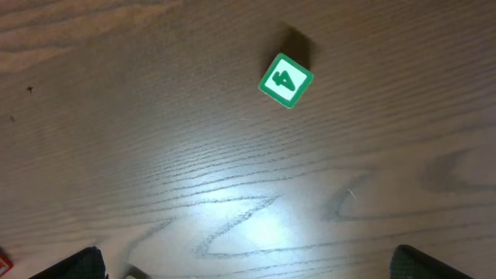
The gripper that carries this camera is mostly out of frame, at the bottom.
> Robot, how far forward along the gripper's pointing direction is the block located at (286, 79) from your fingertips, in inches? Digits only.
5.6
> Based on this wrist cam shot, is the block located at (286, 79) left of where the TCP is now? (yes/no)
No
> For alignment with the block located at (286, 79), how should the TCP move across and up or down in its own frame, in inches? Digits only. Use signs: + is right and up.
(1.2, 1.5)
